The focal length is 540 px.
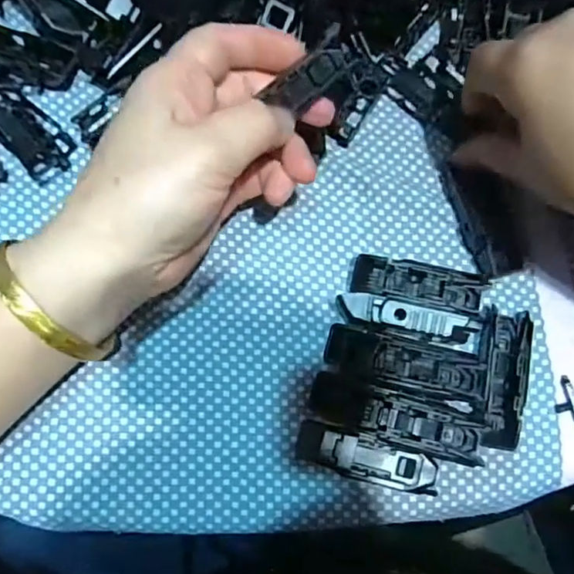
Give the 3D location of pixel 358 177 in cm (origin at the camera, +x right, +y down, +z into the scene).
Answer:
(3.8, -5.5, 27.8)

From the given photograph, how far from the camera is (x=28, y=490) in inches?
10.25

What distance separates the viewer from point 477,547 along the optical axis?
1.410ft

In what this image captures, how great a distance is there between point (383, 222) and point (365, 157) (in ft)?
0.120

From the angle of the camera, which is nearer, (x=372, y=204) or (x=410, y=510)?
(x=410, y=510)

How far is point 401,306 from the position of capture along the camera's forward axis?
0.800 feet

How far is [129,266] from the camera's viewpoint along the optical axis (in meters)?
0.201

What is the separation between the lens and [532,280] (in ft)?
0.864

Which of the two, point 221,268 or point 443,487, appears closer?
point 443,487

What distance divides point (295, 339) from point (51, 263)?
0.112 m

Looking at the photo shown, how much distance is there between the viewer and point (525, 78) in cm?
19.9

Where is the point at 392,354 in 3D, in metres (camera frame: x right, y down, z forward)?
(0.049, 0.031, 0.243)

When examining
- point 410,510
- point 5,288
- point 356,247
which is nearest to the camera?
point 5,288

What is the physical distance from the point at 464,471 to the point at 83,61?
0.276 metres

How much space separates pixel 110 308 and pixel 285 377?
88 mm

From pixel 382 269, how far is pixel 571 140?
10.7 cm

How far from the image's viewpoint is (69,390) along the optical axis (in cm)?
26.7

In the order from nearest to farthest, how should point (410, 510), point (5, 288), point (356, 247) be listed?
1. point (5, 288)
2. point (410, 510)
3. point (356, 247)

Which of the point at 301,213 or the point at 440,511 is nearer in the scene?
the point at 440,511

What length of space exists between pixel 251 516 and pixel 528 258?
7.29 inches

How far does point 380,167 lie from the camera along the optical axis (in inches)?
11.15

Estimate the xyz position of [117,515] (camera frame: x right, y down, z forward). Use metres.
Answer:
(-0.075, 0.105, 0.255)

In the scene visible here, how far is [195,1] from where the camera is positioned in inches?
11.55
